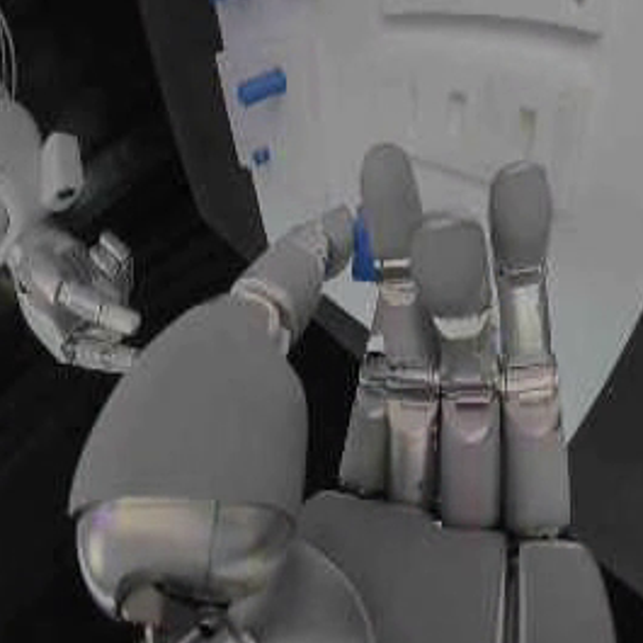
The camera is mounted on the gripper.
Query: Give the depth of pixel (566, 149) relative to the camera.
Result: approximately 4.3in
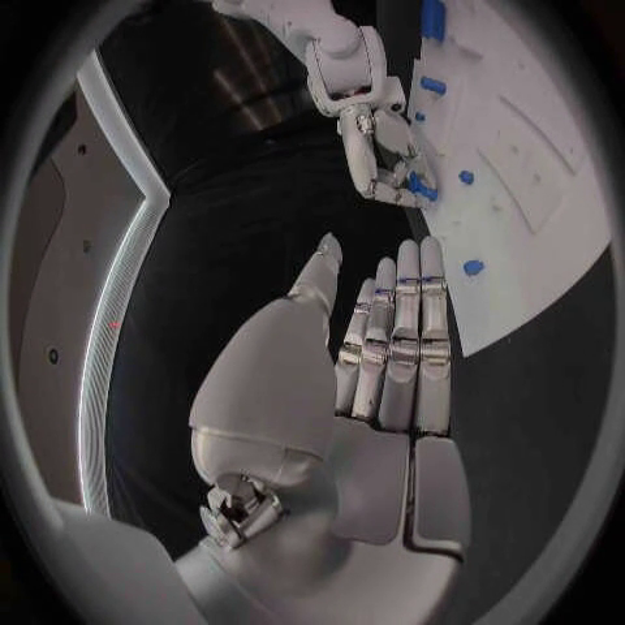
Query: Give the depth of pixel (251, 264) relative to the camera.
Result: approximately 33.2in
